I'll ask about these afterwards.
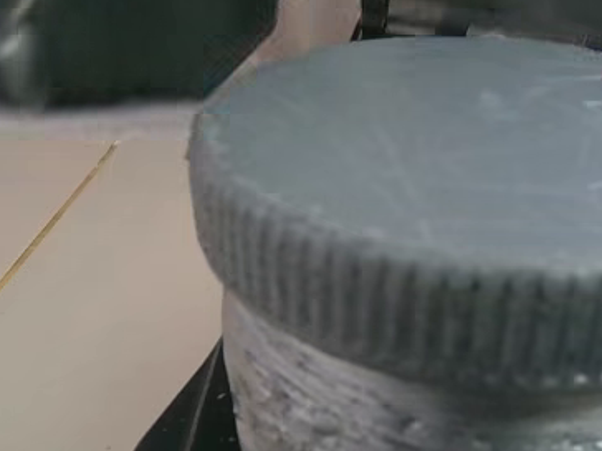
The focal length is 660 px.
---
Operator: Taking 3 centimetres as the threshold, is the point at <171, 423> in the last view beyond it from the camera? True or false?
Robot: true
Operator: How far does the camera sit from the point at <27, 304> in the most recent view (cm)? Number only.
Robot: 39.7
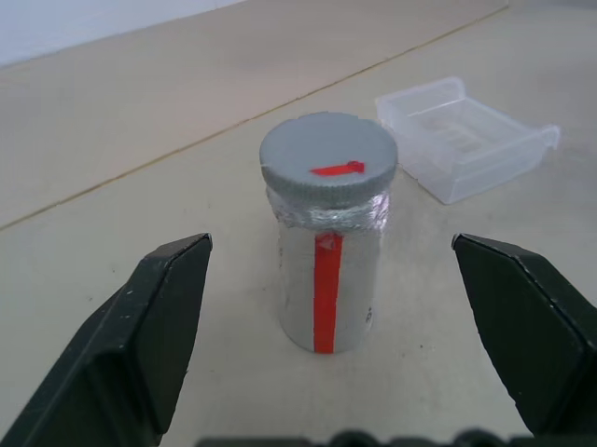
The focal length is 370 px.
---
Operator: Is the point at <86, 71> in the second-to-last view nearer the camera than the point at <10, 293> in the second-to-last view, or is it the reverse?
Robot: point at <86, 71> in the second-to-last view
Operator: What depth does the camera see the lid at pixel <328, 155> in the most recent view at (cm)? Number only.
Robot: 14.0
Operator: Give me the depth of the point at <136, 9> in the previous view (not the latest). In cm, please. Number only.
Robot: 7.2
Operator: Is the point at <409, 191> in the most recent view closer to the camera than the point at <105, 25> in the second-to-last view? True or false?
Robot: false
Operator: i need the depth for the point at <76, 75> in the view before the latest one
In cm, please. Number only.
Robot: 6.5
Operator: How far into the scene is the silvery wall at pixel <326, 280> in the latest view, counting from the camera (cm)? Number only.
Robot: 15.7
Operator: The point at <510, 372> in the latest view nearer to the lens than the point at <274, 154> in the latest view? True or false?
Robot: true
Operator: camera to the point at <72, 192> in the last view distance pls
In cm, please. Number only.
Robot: 30.1
